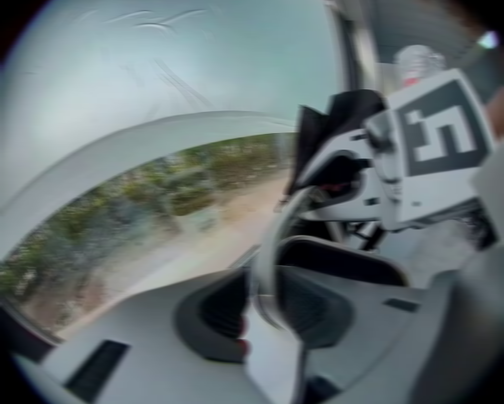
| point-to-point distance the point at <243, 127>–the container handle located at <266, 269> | 24.1 cm |
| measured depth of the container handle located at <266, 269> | 8.7 cm |
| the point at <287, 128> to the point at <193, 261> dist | 50.9 cm |
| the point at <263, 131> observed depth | 26.7 cm |
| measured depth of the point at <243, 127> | 22.7 cm |
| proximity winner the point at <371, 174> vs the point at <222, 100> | the point at <371, 174> |
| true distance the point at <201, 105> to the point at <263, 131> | 14.8 cm |
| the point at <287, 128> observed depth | 32.4 cm |
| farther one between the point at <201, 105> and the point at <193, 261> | the point at <193, 261> |
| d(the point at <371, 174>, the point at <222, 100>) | 23.5 cm |
